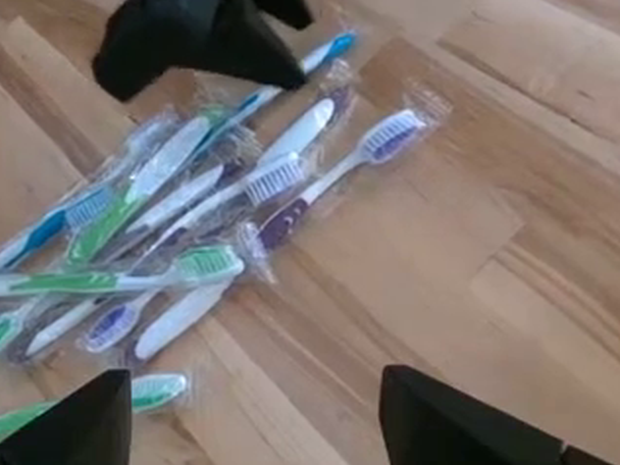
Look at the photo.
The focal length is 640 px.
Relative to the camera, the boards at pixel (252, 399) sits at a depth of 282 mm.
Between the spot at pixel (367, 48) and the spot at pixel (530, 242), the nearer to the camera turns out to be the spot at pixel (530, 242).
The distance from the boards at pixel (252, 399) to the spot at pixel (344, 418) is 42 mm.
Comparing the spot at pixel (344, 418) and the spot at pixel (24, 299), the more distant object is the spot at pixel (24, 299).
